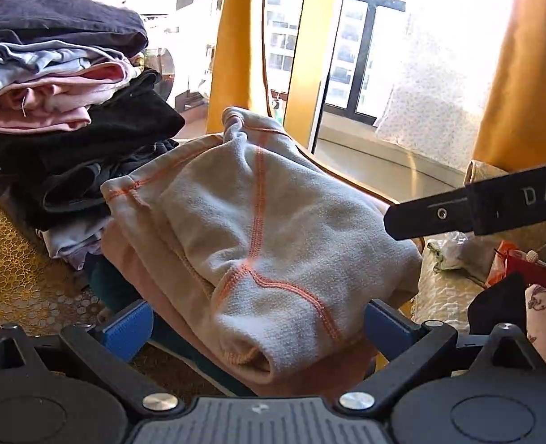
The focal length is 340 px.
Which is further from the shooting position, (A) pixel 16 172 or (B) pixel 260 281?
(A) pixel 16 172

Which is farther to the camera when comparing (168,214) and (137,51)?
(137,51)

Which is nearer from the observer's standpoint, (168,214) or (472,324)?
(168,214)

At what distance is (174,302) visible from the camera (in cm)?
23.6

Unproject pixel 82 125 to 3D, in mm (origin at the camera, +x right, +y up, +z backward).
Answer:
(-217, 111, -325)

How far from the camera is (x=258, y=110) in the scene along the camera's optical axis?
820mm

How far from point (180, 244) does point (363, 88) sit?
8.026 feet

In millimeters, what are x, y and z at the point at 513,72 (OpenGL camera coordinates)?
(584, 356, -586)

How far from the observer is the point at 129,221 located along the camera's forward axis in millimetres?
262

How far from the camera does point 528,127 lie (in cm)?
61.0

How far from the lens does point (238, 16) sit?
69.7cm

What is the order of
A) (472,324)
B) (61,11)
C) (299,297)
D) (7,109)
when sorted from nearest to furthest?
(299,297) → (7,109) → (61,11) → (472,324)

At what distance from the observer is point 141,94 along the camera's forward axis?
16.42 inches

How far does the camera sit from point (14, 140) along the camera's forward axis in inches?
10.60

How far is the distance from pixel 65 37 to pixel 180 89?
2075 millimetres

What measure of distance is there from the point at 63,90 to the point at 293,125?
2.677 feet

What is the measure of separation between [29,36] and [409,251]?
1.461 feet

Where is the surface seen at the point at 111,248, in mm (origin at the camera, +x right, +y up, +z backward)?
(-156, -26, -296)

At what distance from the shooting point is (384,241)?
24.9cm

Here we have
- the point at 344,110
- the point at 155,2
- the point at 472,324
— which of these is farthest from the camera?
the point at 344,110

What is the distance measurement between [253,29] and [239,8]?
66mm

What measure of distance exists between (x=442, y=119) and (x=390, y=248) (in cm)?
222.7

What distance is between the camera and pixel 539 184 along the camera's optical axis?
8.9 cm
